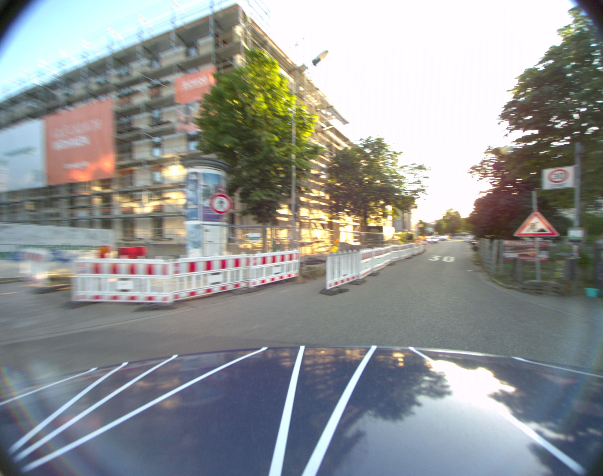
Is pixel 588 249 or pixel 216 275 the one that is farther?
pixel 588 249

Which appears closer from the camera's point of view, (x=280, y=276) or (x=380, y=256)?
(x=280, y=276)

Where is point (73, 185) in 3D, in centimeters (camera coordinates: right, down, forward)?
(-2106, -503, 1946)

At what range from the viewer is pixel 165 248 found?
16.2m

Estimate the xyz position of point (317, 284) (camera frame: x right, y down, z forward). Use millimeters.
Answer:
(573, 1695, 8201)

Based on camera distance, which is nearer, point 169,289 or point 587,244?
point 169,289

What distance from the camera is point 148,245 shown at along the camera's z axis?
1661 cm

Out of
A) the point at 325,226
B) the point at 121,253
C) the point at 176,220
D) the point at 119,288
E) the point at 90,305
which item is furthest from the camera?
the point at 325,226

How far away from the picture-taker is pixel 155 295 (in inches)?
213

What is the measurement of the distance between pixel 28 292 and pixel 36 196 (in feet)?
78.6

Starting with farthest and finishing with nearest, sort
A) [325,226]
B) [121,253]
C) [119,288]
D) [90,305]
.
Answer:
1. [325,226]
2. [121,253]
3. [119,288]
4. [90,305]

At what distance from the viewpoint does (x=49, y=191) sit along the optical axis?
21.8m

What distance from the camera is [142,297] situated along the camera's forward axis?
5162 millimetres

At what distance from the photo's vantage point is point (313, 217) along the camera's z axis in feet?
30.7

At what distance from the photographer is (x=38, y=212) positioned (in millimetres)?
21579

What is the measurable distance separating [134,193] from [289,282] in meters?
16.1

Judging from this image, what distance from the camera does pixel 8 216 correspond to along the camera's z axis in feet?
75.8

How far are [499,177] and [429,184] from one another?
4.64 meters

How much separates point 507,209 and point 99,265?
21.2 metres

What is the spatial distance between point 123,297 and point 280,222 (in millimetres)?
12589

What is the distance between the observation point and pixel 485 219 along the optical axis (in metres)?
13.9

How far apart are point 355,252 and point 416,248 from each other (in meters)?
5.80

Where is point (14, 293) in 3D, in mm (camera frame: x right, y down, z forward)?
(-8108, 1488, 5951)
